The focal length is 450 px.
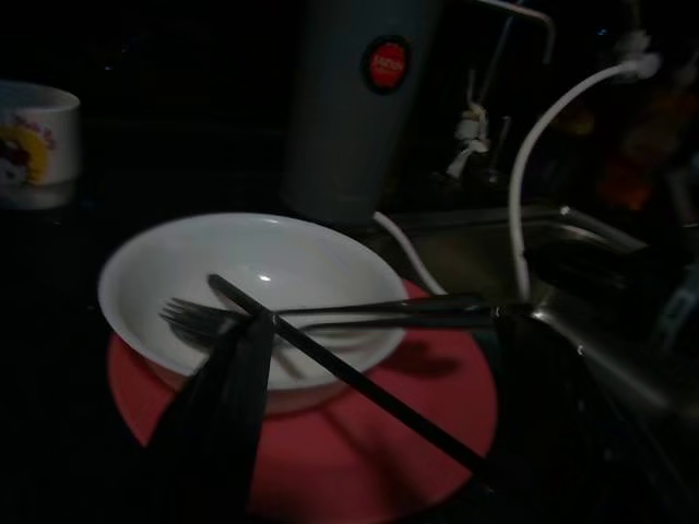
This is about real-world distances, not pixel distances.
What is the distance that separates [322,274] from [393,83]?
19.7cm

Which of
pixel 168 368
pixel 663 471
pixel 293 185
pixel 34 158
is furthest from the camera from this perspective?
pixel 293 185

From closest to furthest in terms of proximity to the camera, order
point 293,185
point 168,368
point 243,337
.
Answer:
point 243,337 → point 168,368 → point 293,185

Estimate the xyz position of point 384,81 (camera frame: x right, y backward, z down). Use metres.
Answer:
(0.023, -0.387, -0.157)

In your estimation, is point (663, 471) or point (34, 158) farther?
point (34, 158)

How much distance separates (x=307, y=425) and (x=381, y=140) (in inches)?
11.25

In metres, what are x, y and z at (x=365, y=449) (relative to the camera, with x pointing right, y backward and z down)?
(0.004, -0.216, 0.092)

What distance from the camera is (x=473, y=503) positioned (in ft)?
0.69

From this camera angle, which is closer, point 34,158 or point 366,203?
point 34,158

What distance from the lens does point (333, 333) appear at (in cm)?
24.8

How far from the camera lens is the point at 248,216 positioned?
0.31m

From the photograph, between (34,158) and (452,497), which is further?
(34,158)

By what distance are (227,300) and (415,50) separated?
273 mm

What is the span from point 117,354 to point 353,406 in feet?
0.40

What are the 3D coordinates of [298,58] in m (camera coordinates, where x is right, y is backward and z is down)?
(-0.054, -0.399, -0.183)

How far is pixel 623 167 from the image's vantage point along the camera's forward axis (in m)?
0.78

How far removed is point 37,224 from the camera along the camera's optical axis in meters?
0.33

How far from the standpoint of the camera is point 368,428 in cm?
22.8

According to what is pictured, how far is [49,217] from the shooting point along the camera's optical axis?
34.2 cm

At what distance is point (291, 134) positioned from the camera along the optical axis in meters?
0.43

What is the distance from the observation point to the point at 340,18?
0.36 meters

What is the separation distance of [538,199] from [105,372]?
70.7 centimetres

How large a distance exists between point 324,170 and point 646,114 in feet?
2.05
